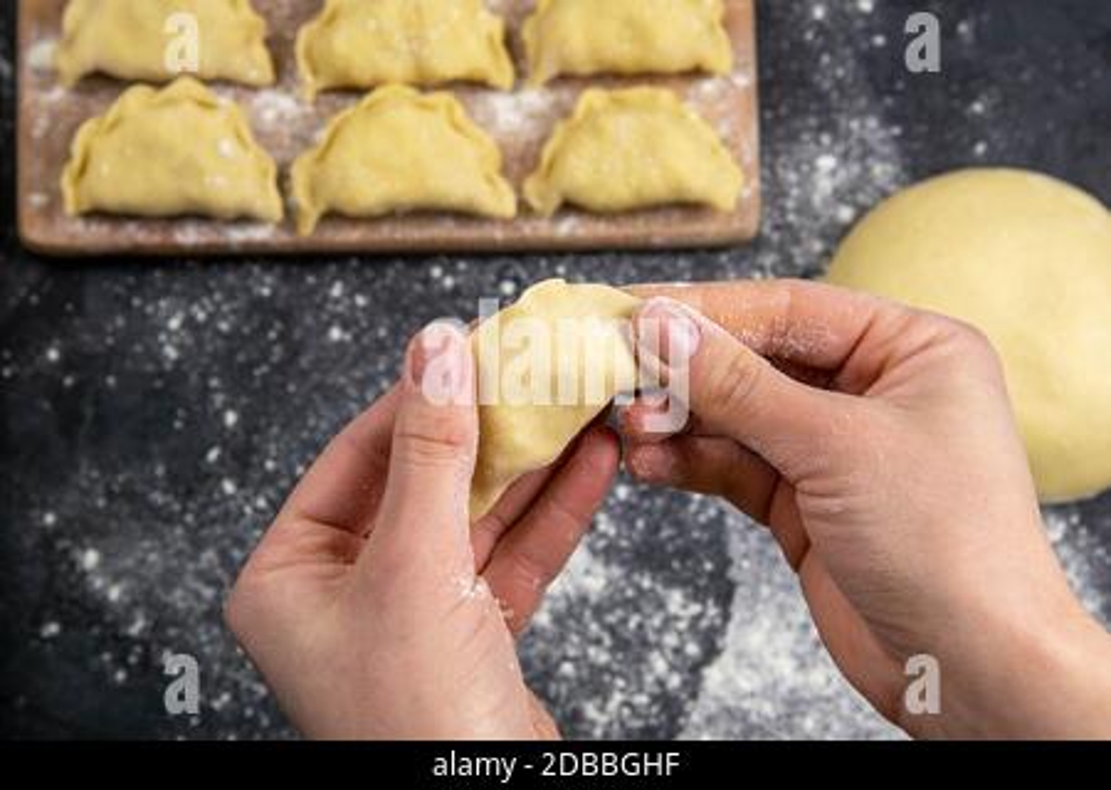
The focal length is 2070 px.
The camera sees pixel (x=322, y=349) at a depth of twenty-eight inches.
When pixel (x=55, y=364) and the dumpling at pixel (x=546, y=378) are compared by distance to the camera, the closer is the dumpling at pixel (x=546, y=378).
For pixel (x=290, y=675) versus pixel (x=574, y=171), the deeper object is pixel (x=574, y=171).
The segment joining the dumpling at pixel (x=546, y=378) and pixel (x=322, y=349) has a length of seven inches.
